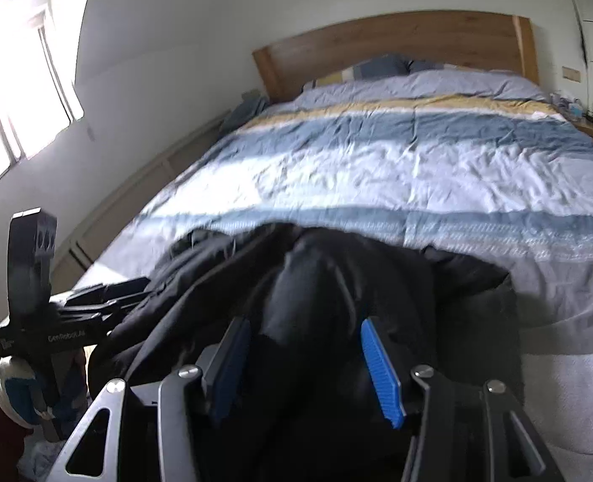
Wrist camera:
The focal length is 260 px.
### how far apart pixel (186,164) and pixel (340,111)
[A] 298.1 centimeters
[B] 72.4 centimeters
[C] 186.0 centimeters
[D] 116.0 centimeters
D

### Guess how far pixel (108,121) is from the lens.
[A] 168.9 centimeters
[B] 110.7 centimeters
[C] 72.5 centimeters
B

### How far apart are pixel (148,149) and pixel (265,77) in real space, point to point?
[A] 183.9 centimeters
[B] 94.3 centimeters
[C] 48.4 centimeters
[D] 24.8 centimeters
B

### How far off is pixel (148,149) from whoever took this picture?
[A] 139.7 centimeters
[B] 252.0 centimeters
A

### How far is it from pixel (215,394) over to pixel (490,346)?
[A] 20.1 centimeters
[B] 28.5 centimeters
A

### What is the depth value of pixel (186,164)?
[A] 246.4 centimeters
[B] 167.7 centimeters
B

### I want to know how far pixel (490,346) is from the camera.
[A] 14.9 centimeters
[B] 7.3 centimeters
A

